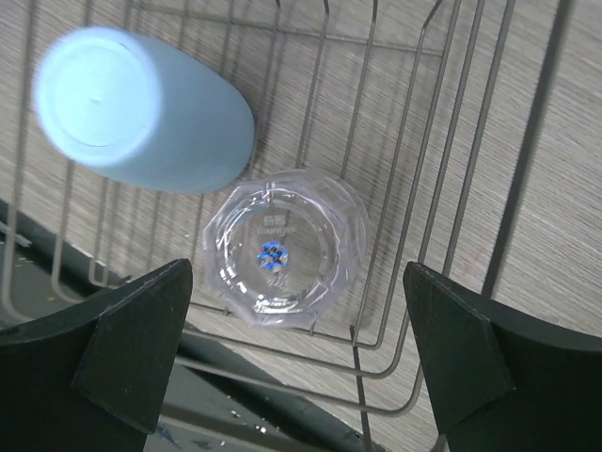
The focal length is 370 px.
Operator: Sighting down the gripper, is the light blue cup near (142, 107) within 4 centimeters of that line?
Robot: no
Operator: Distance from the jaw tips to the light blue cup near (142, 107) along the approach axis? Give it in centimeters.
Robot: 3.9 centimeters
